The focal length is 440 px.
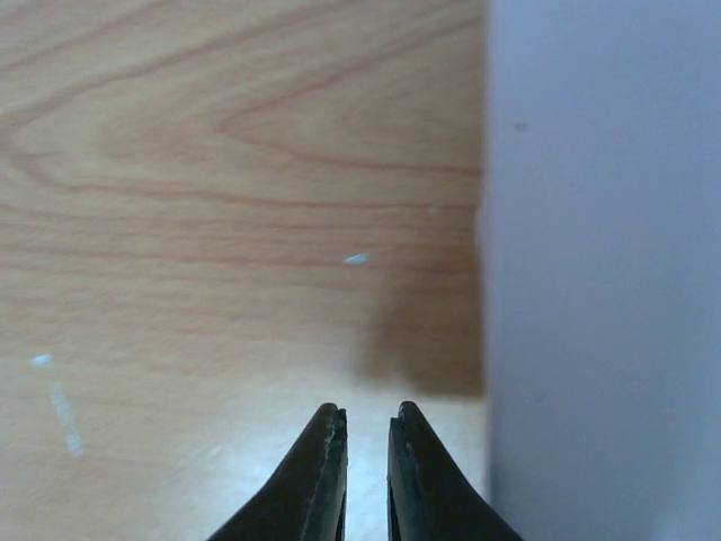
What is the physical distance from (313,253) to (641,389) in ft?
0.24

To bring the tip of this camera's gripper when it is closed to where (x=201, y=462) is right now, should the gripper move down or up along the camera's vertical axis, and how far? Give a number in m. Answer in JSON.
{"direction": "down", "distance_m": 0.022}

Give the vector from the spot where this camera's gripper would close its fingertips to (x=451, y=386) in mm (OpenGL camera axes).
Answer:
(20, 5, -7)

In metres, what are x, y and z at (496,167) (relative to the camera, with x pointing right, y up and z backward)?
(0.028, 0.021, -0.092)

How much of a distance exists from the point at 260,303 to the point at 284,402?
2.7 centimetres

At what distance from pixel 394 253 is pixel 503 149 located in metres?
0.03

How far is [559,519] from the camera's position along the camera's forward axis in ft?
0.31

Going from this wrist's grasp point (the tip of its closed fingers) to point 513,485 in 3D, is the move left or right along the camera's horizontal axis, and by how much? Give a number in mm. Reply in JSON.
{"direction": "right", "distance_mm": 32}

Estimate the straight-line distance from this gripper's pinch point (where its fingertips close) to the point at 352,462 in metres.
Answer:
0.03

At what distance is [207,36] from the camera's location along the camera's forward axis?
0.329ft

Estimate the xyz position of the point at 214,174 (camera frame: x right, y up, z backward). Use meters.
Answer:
(-0.035, 0.023, -0.106)

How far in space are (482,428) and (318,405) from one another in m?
0.04

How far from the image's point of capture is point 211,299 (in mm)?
113

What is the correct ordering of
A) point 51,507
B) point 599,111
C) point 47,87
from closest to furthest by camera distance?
point 599,111 → point 47,87 → point 51,507

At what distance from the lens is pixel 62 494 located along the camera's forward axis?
0.457 feet

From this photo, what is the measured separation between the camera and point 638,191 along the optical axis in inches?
3.09

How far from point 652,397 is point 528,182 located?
48mm

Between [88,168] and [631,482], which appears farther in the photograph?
[88,168]

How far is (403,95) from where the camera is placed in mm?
93

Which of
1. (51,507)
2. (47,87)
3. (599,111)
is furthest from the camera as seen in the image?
(51,507)

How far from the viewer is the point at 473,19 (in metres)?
0.09

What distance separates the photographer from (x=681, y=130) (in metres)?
0.08

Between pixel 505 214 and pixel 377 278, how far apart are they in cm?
3.1

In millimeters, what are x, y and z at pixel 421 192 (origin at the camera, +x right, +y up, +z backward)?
(13, 17, -96)

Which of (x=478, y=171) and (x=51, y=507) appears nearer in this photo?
(x=478, y=171)

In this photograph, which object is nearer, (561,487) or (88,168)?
(561,487)

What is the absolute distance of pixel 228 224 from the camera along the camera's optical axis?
108 mm
